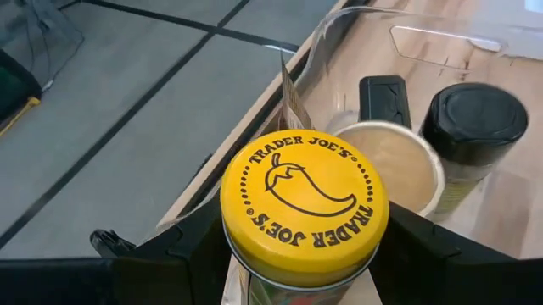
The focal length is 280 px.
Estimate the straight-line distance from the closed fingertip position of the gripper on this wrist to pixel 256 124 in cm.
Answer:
19.5

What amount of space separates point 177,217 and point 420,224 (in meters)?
0.223

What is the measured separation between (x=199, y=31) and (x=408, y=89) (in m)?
2.091

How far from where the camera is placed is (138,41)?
2172 mm

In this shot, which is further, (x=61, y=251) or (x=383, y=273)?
(x=61, y=251)

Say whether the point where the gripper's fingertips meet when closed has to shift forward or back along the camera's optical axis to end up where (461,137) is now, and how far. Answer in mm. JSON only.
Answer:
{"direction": "forward", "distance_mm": 27}

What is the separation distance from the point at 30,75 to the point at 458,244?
8.993 ft

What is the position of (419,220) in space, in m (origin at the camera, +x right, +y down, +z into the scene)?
(0.042, 0.019, 0.078)

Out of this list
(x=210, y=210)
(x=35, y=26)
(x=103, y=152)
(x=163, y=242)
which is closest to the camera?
(x=163, y=242)

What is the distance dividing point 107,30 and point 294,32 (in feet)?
5.650

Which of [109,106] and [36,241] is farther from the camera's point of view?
[109,106]

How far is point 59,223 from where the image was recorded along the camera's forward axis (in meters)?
1.409

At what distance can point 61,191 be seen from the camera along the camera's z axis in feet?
4.988

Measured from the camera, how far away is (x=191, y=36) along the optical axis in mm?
2055

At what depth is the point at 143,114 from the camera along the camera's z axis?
1.703m

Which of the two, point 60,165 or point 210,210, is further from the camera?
point 60,165

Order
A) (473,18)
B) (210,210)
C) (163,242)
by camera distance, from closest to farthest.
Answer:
(163,242) < (210,210) < (473,18)

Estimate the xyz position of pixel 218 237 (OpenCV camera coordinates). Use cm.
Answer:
(-1.6, 2.4, 7.9)

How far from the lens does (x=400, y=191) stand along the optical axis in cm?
11.4

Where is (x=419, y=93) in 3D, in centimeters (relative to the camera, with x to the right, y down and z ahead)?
(15.5, -6.5, 29.0)

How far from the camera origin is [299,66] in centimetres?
32.3

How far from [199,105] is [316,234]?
1666mm

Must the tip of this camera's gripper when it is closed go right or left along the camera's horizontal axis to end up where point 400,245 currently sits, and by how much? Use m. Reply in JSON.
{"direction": "right", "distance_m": 0.024}

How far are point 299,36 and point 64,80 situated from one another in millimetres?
1821

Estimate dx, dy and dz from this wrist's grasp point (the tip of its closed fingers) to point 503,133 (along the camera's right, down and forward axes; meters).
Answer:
(0.103, -0.030, 0.024)

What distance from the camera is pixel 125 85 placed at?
1.904 m

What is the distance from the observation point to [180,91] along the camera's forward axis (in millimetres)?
1744
